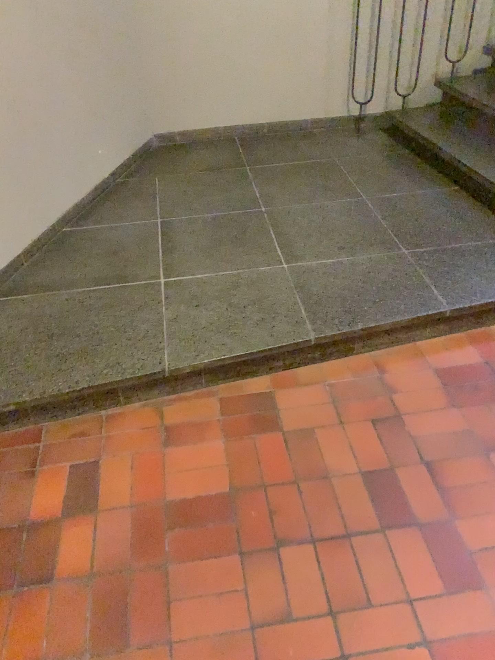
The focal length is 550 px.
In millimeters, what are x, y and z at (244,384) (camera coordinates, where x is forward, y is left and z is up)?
(2051, 5, -230)

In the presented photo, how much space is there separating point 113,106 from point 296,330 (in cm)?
189

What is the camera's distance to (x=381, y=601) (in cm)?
140

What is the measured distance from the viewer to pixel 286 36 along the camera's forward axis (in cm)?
347

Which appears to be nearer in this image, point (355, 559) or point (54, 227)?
point (355, 559)

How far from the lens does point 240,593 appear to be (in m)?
1.43

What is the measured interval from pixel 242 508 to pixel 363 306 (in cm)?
93

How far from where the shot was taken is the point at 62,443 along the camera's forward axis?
1868 millimetres

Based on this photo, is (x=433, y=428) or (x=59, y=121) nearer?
(x=433, y=428)

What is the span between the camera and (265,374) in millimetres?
2078

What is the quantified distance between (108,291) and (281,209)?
3.48ft

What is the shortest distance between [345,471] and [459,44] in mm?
3191

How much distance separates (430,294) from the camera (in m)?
2.21

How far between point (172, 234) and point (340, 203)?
2.97ft

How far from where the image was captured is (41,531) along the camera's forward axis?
160 cm

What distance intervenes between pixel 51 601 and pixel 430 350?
1555 mm

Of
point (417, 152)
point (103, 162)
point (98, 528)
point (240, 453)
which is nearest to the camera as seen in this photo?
point (98, 528)

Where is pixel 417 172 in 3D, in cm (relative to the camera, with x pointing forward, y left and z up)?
(320, -100, 88)

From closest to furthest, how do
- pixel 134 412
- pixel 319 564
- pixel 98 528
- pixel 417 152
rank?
pixel 319 564 → pixel 98 528 → pixel 134 412 → pixel 417 152

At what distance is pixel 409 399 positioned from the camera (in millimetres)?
1957

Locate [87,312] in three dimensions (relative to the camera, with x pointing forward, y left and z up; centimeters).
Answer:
(221, 64, 4)

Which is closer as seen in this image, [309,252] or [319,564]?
[319,564]

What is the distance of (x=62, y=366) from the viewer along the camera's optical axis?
6.41ft
